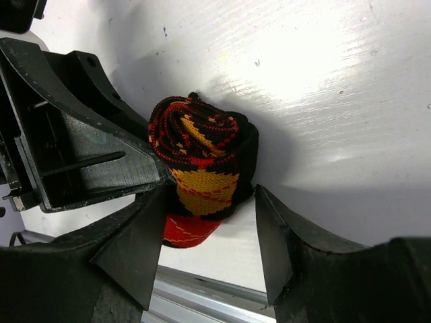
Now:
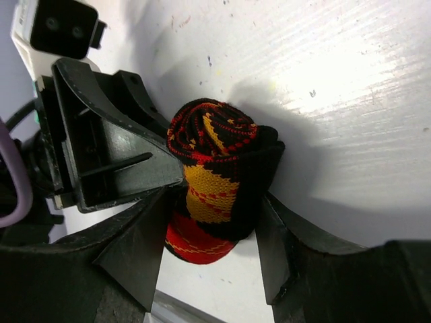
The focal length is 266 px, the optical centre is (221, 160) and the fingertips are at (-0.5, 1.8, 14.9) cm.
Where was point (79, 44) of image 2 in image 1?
[20, 14]
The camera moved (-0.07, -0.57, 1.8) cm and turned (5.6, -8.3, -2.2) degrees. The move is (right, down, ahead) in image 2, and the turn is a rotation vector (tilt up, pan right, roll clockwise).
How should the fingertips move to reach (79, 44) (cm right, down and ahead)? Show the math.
Same point in image 1: (20, 14)
Lens distortion: small
Corrected for the turn = (20, 14) rotated by (-5.6, 8.3, 2.2) degrees = (86, 51)
Parallax in x = 86 − 79 = 7 px, too small to triangulate
Depth by eye ≈ 20.3 cm
Right of the camera ≈ -10.9 cm
Down from the camera ≈ -9.0 cm
Offset = (right, down, depth) − fingertips = (-10.9, -9.0, 20.3) − (-0.5, 1.8, 14.9) = (-10.4, -10.8, 5.4) cm
Is that point where the fingertips would close? no
